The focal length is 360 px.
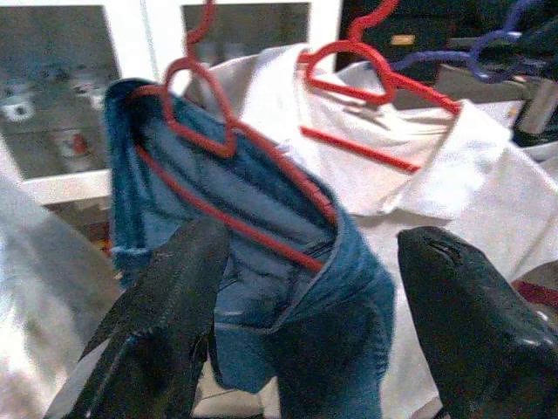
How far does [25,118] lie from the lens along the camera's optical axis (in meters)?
0.740

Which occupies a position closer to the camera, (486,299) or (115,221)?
(486,299)

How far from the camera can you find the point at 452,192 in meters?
0.266

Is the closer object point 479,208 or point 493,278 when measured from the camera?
point 493,278

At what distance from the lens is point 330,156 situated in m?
0.331

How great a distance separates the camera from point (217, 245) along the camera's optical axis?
9.3cm

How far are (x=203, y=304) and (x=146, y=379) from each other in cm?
2.1

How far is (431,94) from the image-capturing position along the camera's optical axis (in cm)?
25.8

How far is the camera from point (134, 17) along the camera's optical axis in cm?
62.6

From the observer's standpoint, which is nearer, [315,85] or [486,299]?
[486,299]

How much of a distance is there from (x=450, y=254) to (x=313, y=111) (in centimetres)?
26.1

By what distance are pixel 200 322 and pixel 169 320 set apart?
0.017 metres

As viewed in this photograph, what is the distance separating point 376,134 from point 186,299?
0.865 ft

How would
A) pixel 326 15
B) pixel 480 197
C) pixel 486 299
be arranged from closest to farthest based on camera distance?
pixel 486 299, pixel 480 197, pixel 326 15

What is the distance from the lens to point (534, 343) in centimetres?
5.8

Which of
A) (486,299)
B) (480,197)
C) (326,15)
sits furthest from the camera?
(326,15)

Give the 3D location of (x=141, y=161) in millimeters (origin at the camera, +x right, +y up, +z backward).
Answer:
(-130, 44, -326)

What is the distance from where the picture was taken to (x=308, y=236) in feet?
0.818

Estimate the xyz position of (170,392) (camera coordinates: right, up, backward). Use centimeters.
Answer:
(-2.1, -3.4, -6.6)

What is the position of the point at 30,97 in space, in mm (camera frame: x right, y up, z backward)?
(-542, 240, -758)

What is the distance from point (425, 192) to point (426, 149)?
38 millimetres

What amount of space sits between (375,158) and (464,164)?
0.246ft

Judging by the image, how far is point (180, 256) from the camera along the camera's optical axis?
0.253 ft
